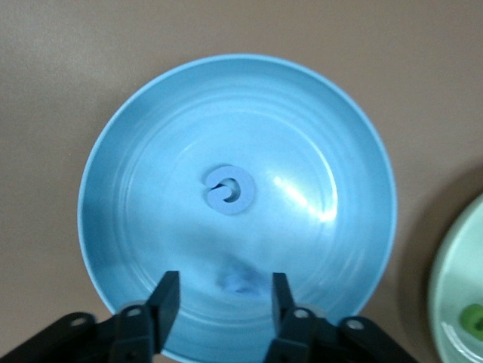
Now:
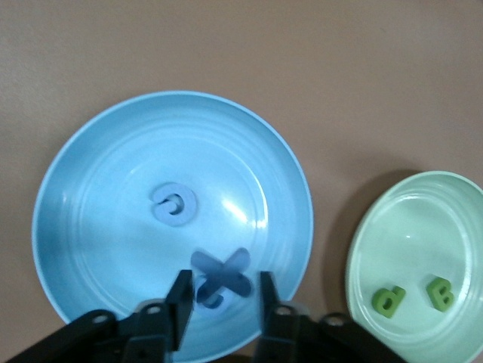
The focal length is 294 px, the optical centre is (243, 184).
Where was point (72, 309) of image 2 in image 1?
[118, 297]
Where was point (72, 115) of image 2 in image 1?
[120, 85]
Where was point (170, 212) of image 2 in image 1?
[224, 199]
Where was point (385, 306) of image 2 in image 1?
[478, 326]
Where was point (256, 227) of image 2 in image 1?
[323, 220]
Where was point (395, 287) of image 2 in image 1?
out of view
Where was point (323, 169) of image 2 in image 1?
[408, 154]
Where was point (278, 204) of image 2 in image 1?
[351, 195]
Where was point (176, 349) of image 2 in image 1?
on the gripper
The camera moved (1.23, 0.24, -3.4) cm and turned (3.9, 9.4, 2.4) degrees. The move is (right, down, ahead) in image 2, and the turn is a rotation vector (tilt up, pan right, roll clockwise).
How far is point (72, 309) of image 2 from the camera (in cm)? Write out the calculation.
In image 1: (118, 297)
Lens distortion: small
With the camera's turn undone = (118, 297) rotated by (-3.9, -9.4, -2.4) degrees = (57, 339)
Disparity in y = 339 - 309 = 30 px
Pixels from centre = 339 - 184 = 155 px
Depth = (focal length × move down - pixels from centre × move ahead) / disparity = (294 × 0.24 - 155 × (-3.4)) / 30 = (70.56 - (-527)) / 30 = 597.56 / 30 = 19.9 cm
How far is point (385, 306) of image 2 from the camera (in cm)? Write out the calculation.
In image 1: (478, 326)
Lens distortion: small
With the camera's turn undone = (478, 326) rotated by (-3.9, -9.4, -2.4) degrees = (419, 326)
Disparity in x = 419 - 385 = 34 px
Pixels from centre = 419 - 243 = 176 px
Depth = (focal length × move right - pixels from centre × move ahead) / disparity = (294 × 1.23 - 176 × (-3.4)) / 34 = (361.62 - (-598.4)) / 34 = 960.02 / 34 = 28.2 cm
